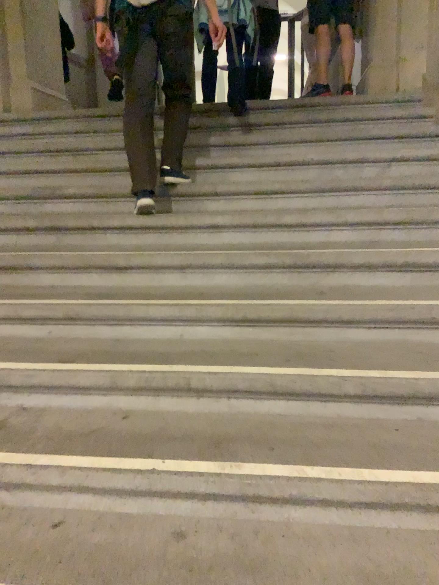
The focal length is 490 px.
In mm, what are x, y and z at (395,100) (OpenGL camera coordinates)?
(1301, 1364, -3598)

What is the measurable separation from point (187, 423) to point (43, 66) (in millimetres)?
4141

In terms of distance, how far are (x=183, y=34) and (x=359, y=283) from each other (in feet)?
5.25

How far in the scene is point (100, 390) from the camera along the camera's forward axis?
1655 mm

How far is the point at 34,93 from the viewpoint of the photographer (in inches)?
170

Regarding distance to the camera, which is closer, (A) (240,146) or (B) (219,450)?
(B) (219,450)

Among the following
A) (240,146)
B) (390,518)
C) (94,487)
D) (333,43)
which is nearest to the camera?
(390,518)

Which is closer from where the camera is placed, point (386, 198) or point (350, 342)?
point (350, 342)

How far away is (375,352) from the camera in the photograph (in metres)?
1.70

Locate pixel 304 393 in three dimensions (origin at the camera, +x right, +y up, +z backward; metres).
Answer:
(0.27, -0.34, -1.55)

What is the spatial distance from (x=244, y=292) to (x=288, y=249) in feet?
1.25

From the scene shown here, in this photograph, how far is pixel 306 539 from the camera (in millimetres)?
1246

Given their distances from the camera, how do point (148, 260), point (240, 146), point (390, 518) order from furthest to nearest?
point (240, 146) > point (148, 260) > point (390, 518)

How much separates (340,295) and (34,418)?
120 centimetres

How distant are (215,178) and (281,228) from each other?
0.67 m

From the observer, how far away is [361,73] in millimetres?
3850

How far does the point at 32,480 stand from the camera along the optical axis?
1.38 metres

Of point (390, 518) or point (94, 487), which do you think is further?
point (94, 487)

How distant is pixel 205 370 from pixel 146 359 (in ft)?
0.80

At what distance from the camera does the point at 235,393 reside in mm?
1597

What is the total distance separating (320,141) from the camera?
302cm

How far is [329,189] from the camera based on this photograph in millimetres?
2619

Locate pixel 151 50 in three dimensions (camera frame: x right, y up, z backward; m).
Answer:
(-0.34, 1.20, -2.50)
